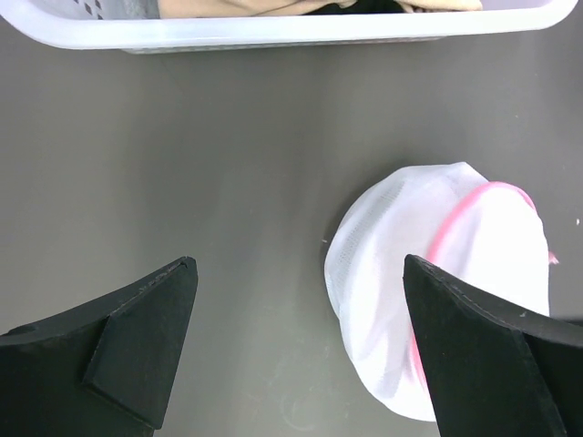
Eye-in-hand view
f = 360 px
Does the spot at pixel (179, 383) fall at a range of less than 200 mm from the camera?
no

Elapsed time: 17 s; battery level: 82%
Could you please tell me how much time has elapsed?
The elapsed time is 17 s.

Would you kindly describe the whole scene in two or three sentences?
The view looks down on a plain grey surface, with two dark gripper fingers reaching in from the lower left and lower right. A white fabric item with pink trim lies on the right, partly hidden by one of the fingers. Along the top edge is part of a white basket with tan and dark fabric inside.

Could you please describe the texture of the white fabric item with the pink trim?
A fine mesh texture.

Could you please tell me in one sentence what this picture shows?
A white mesh fabric item with pink trim lies on a grey surface between two dark gripper fingers, with part of a white basket holding fabric at the top.

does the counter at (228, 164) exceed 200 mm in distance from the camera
yes

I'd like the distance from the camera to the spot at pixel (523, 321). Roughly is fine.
around 78 mm

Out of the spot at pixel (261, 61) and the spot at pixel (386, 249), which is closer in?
the spot at pixel (386, 249)

